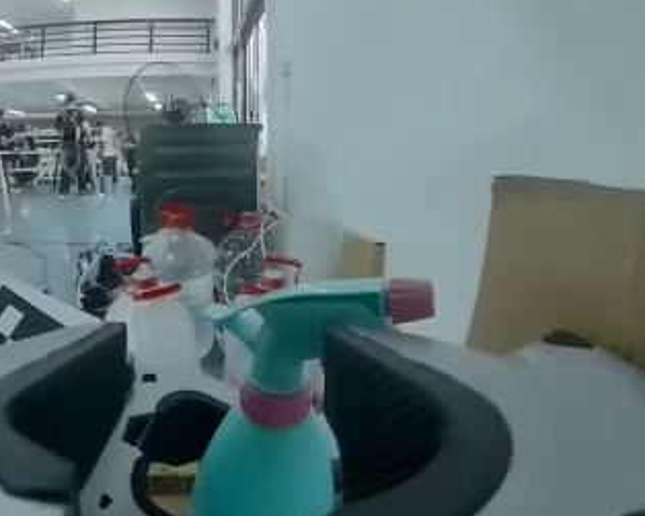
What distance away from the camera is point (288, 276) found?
2.888 ft

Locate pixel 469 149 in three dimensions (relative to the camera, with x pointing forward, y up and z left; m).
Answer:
(0.641, 0.211, -0.320)

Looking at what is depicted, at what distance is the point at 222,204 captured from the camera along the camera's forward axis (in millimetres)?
1156

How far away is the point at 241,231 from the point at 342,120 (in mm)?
556

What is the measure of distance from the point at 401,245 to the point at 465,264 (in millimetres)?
224

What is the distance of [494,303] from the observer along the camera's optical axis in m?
0.62

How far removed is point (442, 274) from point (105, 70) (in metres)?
6.23

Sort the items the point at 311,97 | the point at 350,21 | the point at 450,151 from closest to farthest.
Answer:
the point at 450,151, the point at 350,21, the point at 311,97

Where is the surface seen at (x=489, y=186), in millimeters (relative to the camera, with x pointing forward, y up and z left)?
(615, 125, -339)

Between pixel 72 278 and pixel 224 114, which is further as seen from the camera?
pixel 224 114

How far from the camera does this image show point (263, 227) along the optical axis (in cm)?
107.3

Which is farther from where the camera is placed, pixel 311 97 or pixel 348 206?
pixel 311 97

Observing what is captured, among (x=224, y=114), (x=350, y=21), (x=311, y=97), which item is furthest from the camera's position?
(x=224, y=114)

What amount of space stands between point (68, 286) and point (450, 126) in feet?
6.02

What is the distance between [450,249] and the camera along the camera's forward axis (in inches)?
29.04

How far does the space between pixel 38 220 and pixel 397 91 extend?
340.3cm

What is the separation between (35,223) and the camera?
87.71 inches

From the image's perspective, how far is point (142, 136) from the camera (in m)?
0.96

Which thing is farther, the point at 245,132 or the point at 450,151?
the point at 245,132

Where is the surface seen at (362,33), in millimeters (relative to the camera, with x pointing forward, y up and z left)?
(869, 705, -174)

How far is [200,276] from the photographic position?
101.0 cm

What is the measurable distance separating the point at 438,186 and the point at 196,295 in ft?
2.61

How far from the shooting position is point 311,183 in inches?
56.47
